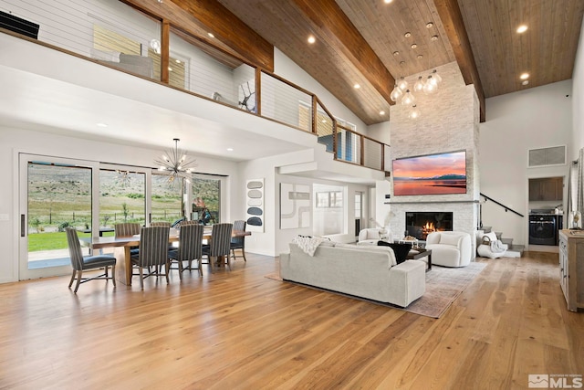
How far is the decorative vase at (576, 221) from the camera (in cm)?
430.3
